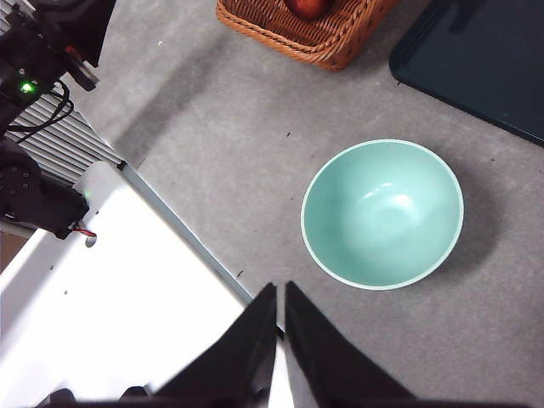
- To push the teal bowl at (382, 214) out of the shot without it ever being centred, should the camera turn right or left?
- Left
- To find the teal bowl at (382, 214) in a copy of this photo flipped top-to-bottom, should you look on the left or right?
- Right
